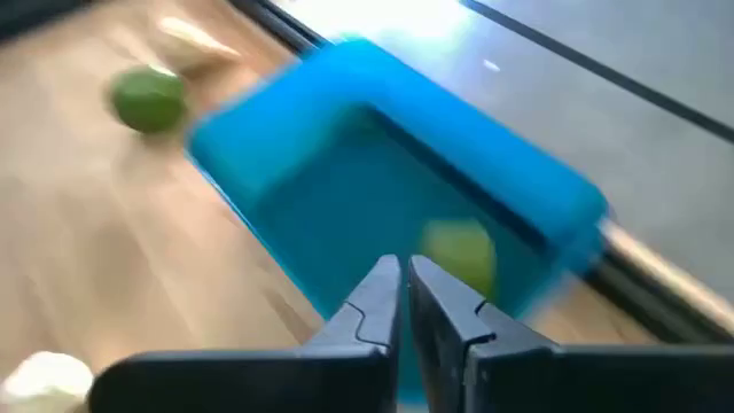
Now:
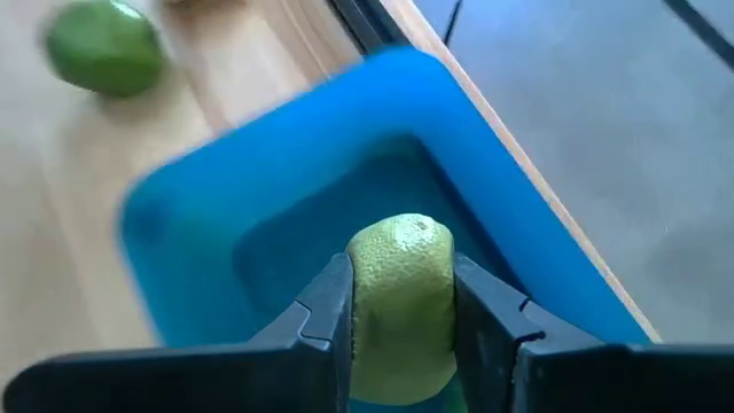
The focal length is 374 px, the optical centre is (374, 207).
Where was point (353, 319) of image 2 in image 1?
on the gripper
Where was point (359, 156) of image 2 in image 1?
[332, 128]
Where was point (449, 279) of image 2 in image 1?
on the gripper
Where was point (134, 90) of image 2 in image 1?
[168, 124]
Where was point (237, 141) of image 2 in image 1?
[254, 102]
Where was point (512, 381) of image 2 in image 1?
on the gripper
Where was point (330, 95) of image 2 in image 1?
[306, 71]
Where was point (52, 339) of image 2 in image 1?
[125, 291]
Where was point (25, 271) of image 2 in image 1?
[100, 252]
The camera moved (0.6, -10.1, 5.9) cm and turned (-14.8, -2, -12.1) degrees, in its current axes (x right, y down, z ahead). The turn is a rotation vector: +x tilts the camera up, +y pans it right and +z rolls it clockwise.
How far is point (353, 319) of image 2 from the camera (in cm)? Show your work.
Match in image 1: it moves with the camera, so can't triangulate
Depth: about 6.7 cm
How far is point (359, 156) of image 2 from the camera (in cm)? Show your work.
Match in image 1: (332, 128)
Lens distortion: small
Without the rotation = (332, 128) rotated by (14.8, 2, 12.1) degrees = (372, 13)
Parallax in y = 13 - 156 = -143 px
Pixels from centre = 13 - 207 = -194 px
Depth = (focal length * move down - pixels from centre * move ahead) / parallax = (374 * (-10.1) - (-194) * 5.9) / (-143) = (-3777.4 - (-1144.6)) / (-143) = -2632.8 / (-143) = 18.4 cm
